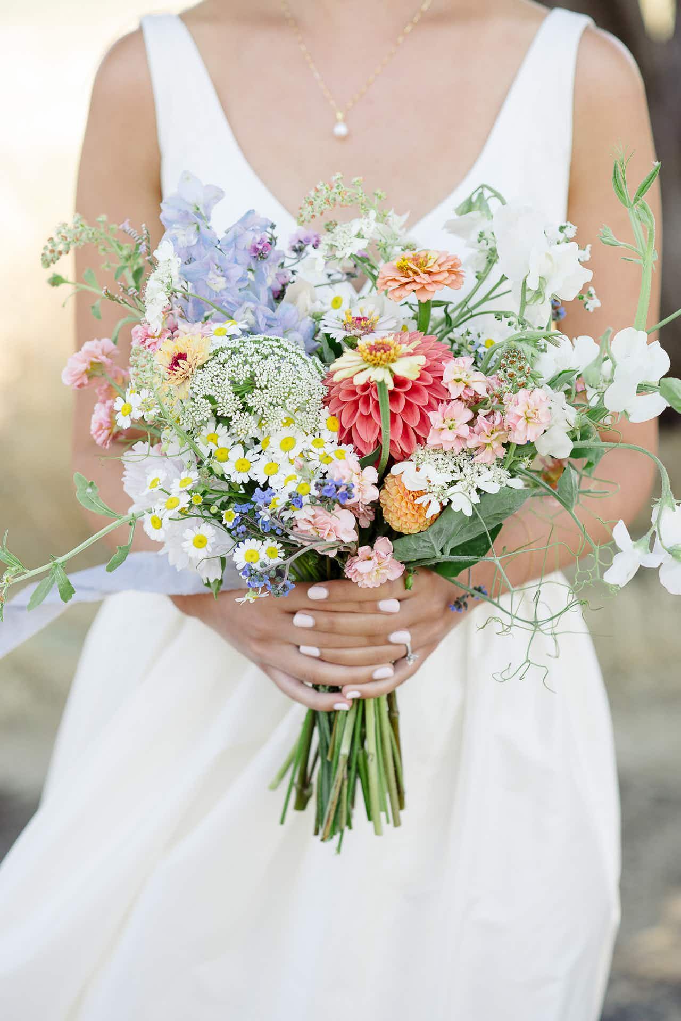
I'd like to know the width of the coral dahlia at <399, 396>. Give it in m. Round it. 0.07 m
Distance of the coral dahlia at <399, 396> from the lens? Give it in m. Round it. 0.73 m from the camera.
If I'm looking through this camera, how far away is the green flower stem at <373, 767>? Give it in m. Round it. Roughly 0.92 m from the viewpoint.
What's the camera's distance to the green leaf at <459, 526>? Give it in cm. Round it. Estimated at 78 cm.
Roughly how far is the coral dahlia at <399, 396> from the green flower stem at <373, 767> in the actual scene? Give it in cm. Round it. Just about 28 cm.
